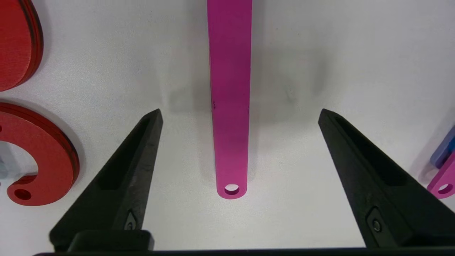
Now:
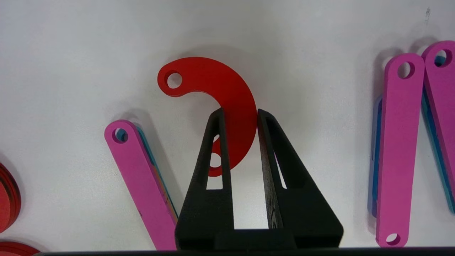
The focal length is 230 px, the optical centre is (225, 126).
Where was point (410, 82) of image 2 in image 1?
out of view
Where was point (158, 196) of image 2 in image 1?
[244, 89]
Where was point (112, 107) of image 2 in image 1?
out of view
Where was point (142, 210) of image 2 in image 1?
[216, 102]
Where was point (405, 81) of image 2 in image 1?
out of view
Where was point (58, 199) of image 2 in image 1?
[99, 63]
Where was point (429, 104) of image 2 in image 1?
out of view
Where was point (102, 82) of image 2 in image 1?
out of view
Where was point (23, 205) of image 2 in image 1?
[45, 58]
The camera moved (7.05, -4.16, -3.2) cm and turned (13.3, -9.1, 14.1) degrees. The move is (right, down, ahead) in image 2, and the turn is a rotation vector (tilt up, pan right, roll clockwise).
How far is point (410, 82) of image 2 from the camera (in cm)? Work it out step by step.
Same point in image 1: out of view, so can't triangulate
Estimated depth: about 12.8 cm
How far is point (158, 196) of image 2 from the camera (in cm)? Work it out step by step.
Same point in image 1: (244, 89)
Lens distortion: small
With the camera's turn undone = (244, 89) rotated by (-13.3, 9.1, -14.1) degrees = (278, 134)
Shift in x = 278 - 158 = 120 px
Pixels from centre = 278 - 225 = 53 px
Depth = (focal length * move right - pixels from centre * move ahead) / shift = (230 * 7.05 - 53 * (-3.2)) / 120 = (1621.5 - (-169.6)) / 120 = 1791.1 / 120 = 14.9 cm
